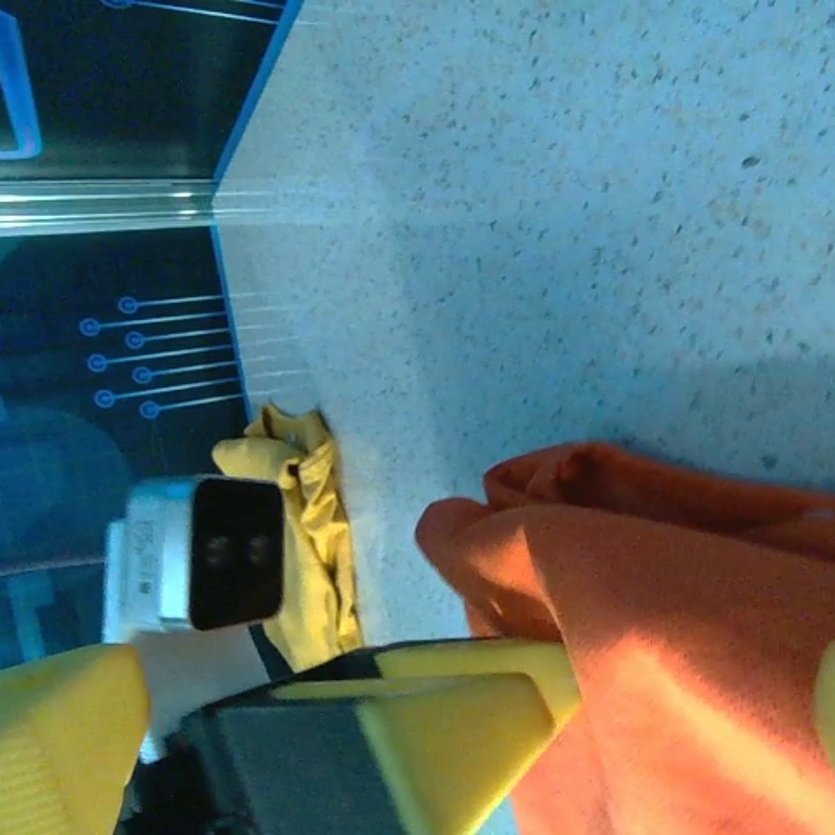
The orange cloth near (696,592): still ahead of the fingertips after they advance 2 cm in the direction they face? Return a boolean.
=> true
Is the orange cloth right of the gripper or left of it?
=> Right, that's it.
